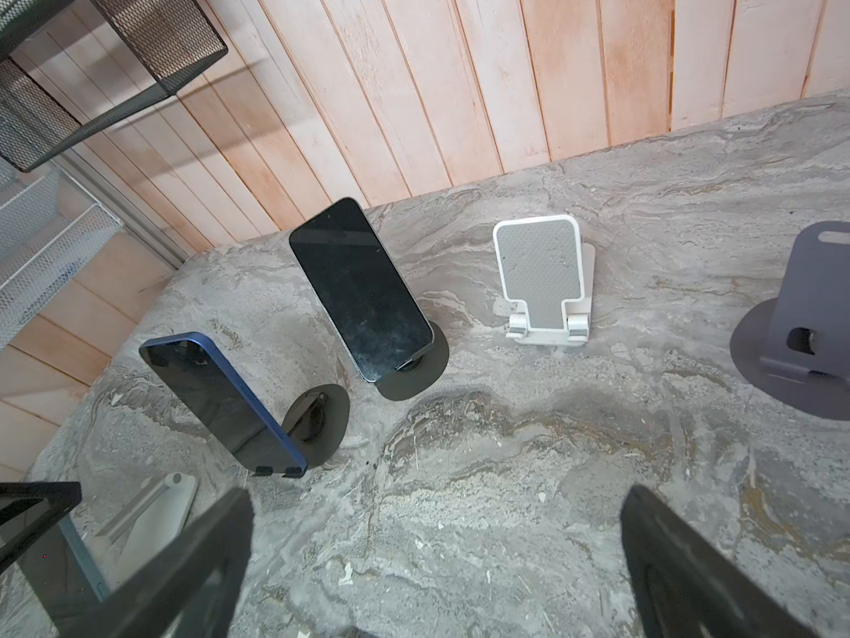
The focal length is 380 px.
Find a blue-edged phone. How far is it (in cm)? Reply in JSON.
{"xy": [187, 361], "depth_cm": 27.0}
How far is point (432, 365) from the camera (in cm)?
36.9
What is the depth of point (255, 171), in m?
0.629
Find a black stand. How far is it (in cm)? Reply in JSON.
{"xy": [831, 345], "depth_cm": 20.7}
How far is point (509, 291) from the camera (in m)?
0.324
